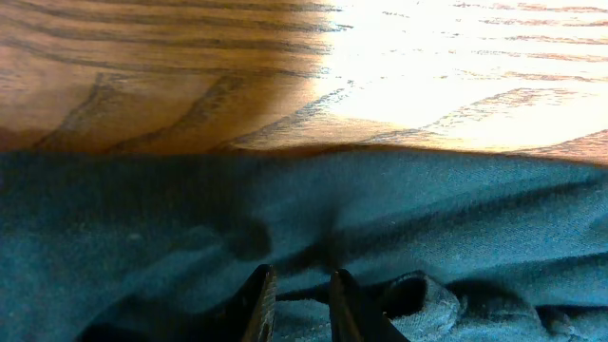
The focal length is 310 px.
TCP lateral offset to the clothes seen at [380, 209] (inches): right: 1
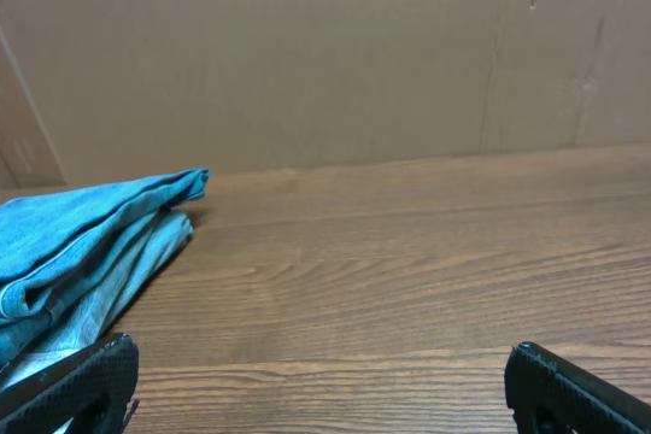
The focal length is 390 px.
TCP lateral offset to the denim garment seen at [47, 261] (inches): left: 8
